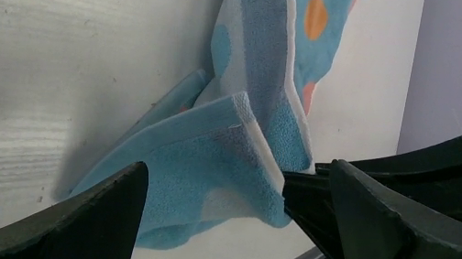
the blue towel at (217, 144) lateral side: left
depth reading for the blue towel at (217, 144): 0.175 m
